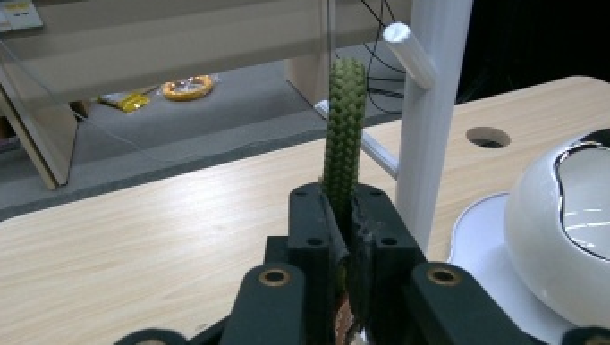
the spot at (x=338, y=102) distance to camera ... 0.095 metres
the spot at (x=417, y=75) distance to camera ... 0.136 metres
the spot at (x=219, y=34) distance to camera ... 1.479 metres
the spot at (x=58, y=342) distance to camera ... 0.268 metres
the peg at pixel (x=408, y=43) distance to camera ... 0.106 metres
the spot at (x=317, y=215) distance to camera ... 0.090 metres
